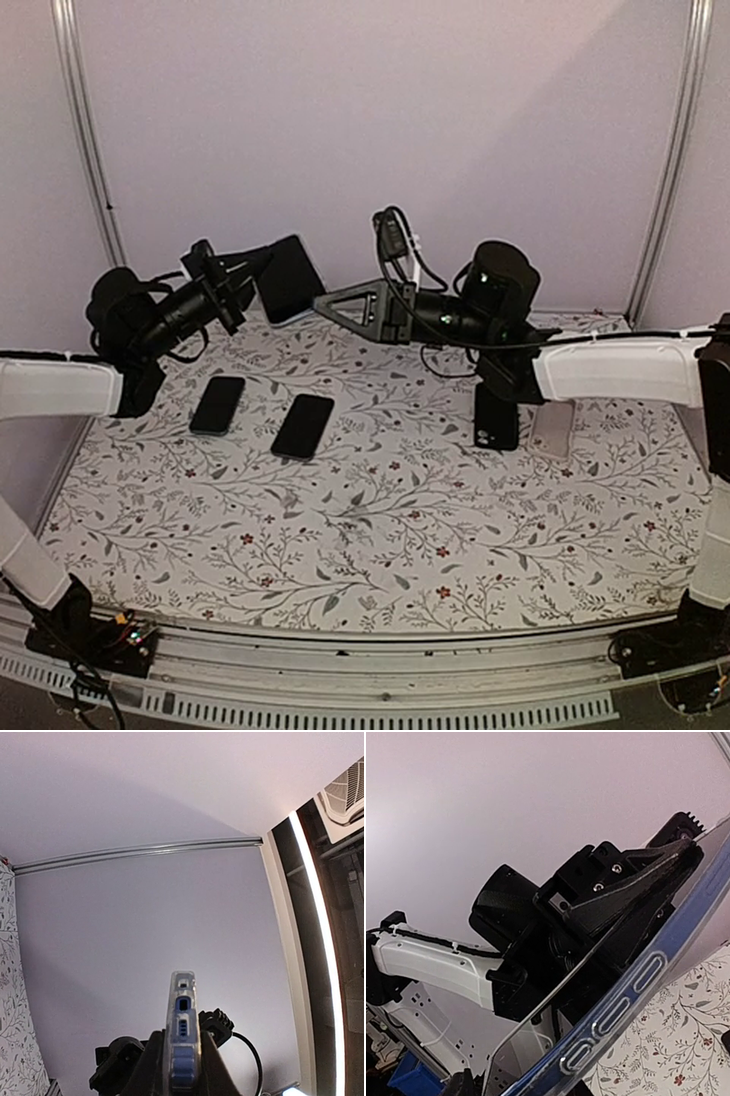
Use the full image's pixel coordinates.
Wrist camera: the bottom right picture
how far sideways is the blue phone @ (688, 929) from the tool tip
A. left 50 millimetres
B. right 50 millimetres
B
